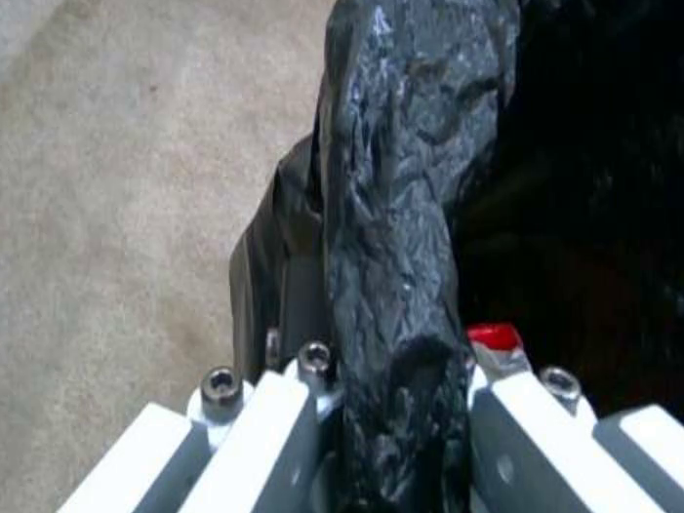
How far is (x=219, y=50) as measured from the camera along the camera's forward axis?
0.830 meters

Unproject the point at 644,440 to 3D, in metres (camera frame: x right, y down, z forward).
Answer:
(0.049, 0.022, 0.081)

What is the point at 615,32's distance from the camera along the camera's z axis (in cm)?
16.6

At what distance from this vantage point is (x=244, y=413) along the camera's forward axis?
84 mm

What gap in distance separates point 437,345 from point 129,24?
2.657ft

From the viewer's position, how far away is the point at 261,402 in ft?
0.284

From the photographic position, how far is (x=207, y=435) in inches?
3.53

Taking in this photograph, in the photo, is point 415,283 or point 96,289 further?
point 96,289

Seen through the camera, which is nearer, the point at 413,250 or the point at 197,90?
the point at 413,250

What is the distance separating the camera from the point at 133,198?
0.587 m

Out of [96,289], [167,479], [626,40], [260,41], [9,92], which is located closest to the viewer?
[167,479]

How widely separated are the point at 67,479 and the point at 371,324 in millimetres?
417

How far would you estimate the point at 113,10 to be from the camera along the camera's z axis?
0.749m

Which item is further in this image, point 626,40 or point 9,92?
point 9,92

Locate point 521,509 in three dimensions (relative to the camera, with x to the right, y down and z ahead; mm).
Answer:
(30, 32, 84)

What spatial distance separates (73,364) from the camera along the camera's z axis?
1.487 feet

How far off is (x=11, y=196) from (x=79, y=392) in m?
0.202

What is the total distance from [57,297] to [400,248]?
49.3 cm

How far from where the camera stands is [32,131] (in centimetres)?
56.6

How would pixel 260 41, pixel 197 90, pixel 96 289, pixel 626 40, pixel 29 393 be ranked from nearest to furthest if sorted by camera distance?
pixel 626 40, pixel 29 393, pixel 96 289, pixel 197 90, pixel 260 41

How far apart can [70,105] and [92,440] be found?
14.25 inches

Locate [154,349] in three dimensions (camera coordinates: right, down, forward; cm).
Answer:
(-20.1, 7.5, 50.2)
